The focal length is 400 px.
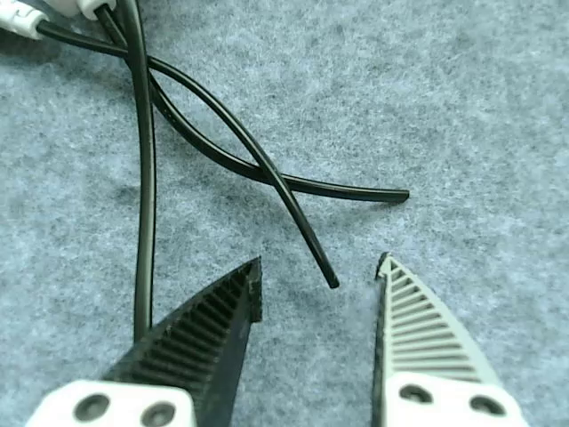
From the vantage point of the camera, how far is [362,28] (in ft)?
0.42

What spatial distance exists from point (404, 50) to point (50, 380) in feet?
0.51

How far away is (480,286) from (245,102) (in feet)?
0.31

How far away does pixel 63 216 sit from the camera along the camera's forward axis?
0.431 feet

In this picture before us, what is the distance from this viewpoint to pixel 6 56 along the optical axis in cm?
13.5

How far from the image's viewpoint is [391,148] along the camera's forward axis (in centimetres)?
12.9

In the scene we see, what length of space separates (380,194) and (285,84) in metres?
0.05

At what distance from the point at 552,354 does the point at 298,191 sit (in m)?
0.10

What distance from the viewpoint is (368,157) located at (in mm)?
129

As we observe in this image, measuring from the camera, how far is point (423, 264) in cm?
12.8

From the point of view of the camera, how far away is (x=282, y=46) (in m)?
0.13

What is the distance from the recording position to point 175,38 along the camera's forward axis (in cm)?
13.0

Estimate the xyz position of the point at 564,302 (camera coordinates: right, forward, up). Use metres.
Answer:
(0.088, 0.127, -0.028)

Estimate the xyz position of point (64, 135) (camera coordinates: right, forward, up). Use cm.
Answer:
(-7.2, 13.3, 2.6)

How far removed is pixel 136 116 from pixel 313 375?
0.10 meters

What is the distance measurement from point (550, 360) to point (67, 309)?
0.15 m

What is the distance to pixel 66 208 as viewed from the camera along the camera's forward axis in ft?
0.43

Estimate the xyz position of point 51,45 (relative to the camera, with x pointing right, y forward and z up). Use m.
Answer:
(-0.079, 0.135, 0.056)
